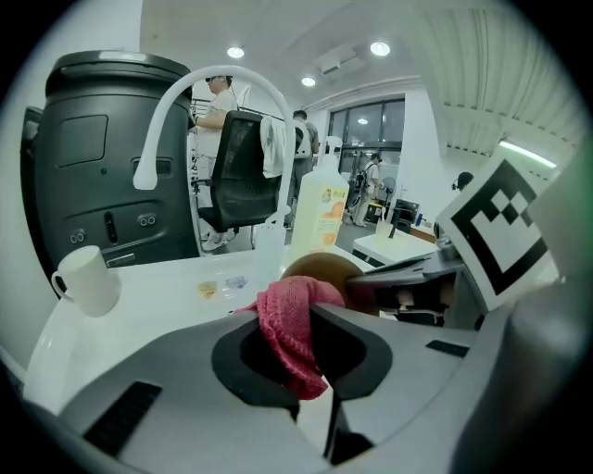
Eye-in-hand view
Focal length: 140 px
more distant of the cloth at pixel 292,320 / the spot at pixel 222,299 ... spot at pixel 222,299
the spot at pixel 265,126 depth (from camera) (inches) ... 21.9
